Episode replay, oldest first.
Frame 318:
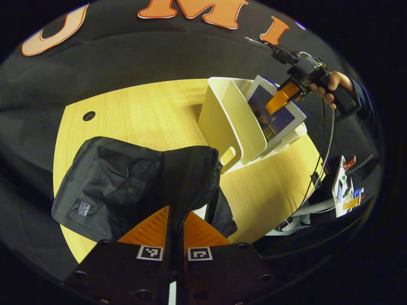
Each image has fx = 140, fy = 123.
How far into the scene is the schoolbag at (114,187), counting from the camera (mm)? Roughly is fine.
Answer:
269 millimeters
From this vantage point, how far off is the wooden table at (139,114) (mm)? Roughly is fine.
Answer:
456 millimeters
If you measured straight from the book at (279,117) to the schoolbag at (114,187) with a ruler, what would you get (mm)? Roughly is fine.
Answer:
458 millimeters
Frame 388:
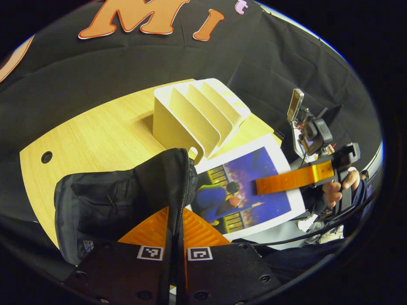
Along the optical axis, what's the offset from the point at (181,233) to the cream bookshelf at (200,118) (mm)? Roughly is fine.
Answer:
335 millimeters
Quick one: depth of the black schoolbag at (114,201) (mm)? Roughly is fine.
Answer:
260 millimeters
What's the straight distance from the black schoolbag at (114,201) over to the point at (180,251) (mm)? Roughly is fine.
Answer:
281 millimeters
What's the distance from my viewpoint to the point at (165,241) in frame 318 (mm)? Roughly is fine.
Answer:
74 millimeters
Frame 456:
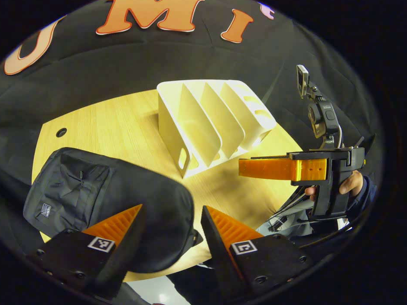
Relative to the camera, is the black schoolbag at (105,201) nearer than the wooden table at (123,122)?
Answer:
yes
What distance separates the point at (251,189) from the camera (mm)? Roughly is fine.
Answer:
446 millimeters
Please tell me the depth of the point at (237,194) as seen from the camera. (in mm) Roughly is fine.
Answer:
418 millimeters
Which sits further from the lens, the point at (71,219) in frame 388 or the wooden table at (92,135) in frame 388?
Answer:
the wooden table at (92,135) in frame 388
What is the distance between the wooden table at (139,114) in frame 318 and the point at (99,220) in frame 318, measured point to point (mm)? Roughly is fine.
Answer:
418 millimeters
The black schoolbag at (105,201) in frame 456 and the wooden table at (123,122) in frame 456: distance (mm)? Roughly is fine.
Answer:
356 millimeters
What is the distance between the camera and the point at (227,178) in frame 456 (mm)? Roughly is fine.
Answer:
443 millimeters
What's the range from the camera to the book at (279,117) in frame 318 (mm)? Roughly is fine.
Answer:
314 millimeters
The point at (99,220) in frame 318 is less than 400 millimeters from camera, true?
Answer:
yes
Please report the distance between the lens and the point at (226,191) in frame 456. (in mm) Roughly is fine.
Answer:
414 millimeters
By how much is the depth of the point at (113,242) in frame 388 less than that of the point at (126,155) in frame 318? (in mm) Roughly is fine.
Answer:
254 millimeters
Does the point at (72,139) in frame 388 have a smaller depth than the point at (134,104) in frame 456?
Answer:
yes
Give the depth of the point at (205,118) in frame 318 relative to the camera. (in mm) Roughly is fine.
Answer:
426 millimeters
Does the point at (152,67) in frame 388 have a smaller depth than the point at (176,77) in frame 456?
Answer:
yes
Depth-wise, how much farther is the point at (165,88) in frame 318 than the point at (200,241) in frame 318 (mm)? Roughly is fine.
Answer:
478 millimeters
